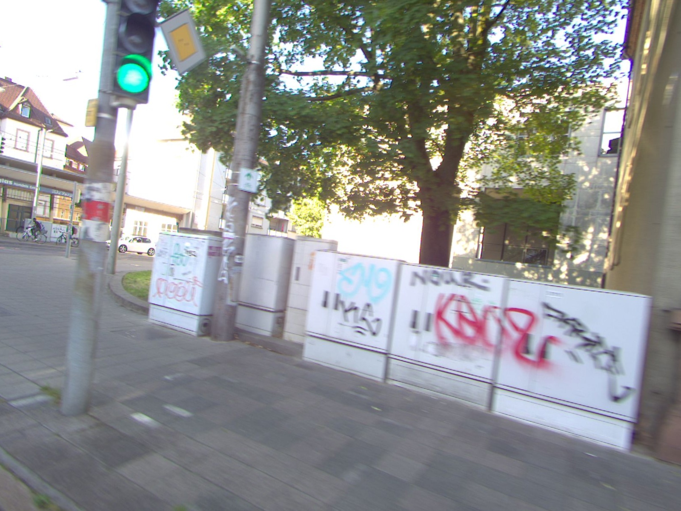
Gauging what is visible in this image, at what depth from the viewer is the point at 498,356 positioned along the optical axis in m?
4.38

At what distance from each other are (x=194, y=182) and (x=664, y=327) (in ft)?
152

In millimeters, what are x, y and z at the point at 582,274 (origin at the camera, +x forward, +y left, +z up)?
(21429, -12071, -925)

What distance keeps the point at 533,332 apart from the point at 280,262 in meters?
3.47

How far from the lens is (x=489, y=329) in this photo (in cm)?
437

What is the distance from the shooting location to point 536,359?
4138 millimetres

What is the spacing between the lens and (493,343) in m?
4.33

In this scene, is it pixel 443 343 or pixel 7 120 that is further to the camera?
pixel 7 120

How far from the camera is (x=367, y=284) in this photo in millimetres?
5048

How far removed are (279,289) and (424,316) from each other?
94.7 inches

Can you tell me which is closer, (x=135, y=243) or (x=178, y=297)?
(x=178, y=297)

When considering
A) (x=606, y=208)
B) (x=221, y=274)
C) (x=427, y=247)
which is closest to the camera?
(x=221, y=274)

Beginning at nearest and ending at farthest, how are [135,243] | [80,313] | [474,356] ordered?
[474,356] → [80,313] → [135,243]

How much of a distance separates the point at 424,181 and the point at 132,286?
290 inches

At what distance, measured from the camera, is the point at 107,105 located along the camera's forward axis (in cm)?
308

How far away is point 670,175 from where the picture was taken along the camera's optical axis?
13.6 feet

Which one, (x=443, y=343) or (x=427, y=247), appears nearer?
(x=443, y=343)

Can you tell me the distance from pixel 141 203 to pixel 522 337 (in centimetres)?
4218

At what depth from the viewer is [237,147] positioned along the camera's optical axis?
5.82m

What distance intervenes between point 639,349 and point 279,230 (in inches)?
2280

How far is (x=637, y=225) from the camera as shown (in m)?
6.91

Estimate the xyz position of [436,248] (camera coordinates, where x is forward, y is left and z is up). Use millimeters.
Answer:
(9224, -2066, 141)

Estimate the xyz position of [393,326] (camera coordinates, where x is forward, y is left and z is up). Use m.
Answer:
(4.91, -0.62, -0.80)
